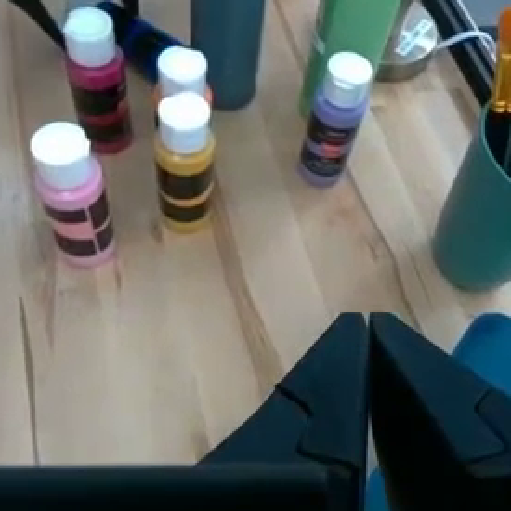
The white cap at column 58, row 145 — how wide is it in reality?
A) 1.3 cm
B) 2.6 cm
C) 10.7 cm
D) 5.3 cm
B)
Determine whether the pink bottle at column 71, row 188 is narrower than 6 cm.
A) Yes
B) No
A)
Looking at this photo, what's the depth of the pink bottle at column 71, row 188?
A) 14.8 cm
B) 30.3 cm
B)
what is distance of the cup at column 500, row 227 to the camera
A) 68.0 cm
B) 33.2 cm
B)
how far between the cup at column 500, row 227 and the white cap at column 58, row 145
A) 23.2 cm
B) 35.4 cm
A)
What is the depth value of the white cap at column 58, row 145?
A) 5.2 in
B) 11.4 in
B)
